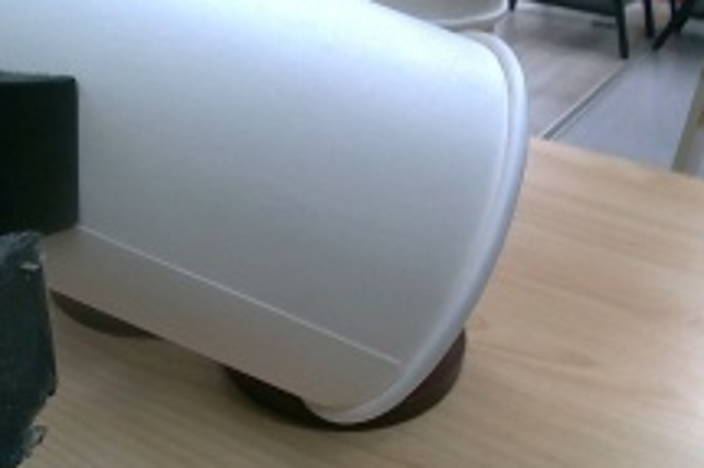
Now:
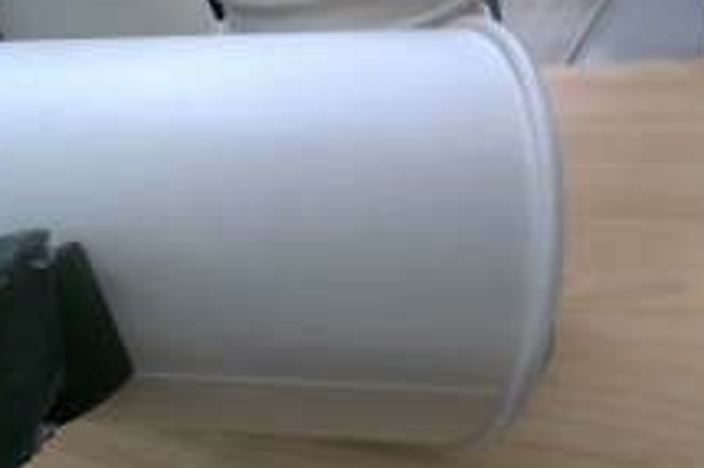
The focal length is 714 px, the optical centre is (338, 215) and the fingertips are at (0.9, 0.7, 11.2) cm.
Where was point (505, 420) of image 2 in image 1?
[394, 396]
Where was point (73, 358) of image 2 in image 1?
[32, 185]
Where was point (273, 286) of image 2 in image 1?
[241, 184]
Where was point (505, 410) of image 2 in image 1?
[398, 383]
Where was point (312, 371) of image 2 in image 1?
[251, 282]
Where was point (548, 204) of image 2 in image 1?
[500, 208]
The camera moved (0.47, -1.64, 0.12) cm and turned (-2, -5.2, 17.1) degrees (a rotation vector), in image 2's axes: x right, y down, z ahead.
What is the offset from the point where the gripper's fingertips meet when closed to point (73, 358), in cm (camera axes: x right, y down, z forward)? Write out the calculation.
In image 1: (32, 185)
Lens distortion: small
Corrected for the turn = (32, 185) rotated by (2, 5.2, -17.1) degrees = (106, 241)
Disparity in y = 241 - 358 = -117 px
Pixels from centre = 241 - 215 = 26 px
Depth = (focal length × move down - pixels from centre × move ahead) / disparity = (714 × (-1.64) - 26 × 0.12) / (-117) = (-1170.96 - 3.12) / (-117) = -1174.08 / (-117) = 10.0 cm
Right of the camera = (x - centre x) × depth / focal length = (73 - 338) × 10.0 / 714 = -3.7 cm
Down from the camera = (y - centre y) × depth / focal length = (358 - 215) × 10.0 / 714 = 2.0 cm
From the fingertips = (right, down, depth) - fingertips = (-3.7, 2.0, 10.0) - (0.9, 0.7, 11.2) = (-4.6, 1.3, -1.2) cm
Between the fingers? maybe
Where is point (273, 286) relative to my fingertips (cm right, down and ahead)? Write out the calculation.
In image 1: (241, 184)
Lens distortion: small
Corrected for the turn = (241, 184) rotated by (2, 5.2, -17.1) degrees = (297, 180)
Disparity in y = 180 - 286 = -106 px
Pixels from centre = 180 - 215 = -35 px
Depth = (focal length × move down - pixels from centre × move ahead) / disparity = (714 × (-1.64) - (-35) × 0.12) / (-106) = (-1170.96 - (-4.2)) / (-106) = -1166.76 / (-106) = 11.0 cm
Right of the camera = (x - centre x) × depth / focal length = (273 - 338) × 11.0 / 714 = -1.0 cm
Down from the camera = (y - centre y) × depth / focal length = (286 - 215) × 11.0 / 714 = 1.1 cm
From the fingertips = (right, down, depth) - fingertips = (-1.0, 1.1, 11.0) - (0.9, 0.7, 11.2) = (-1.9, 0.4, -0.2) cm
Between the fingers? yes
